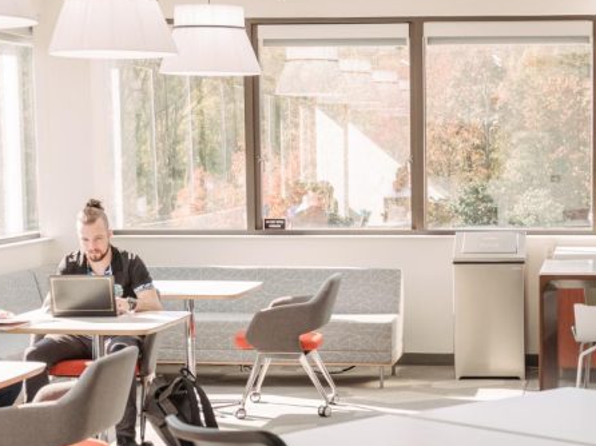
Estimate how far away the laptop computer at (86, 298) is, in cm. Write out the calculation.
Edges: (48, 297), (115, 296)
Actual size ≈ 35.5 cm
Size in pixels = sqrt((115 - 48)^2 + (297 - 296)^2) = 67 px
Focal length ≈ 1360 px
Depth = focal length * actual size / size in pixels = 1360 * 35.5 / 67 = 720.6 cm
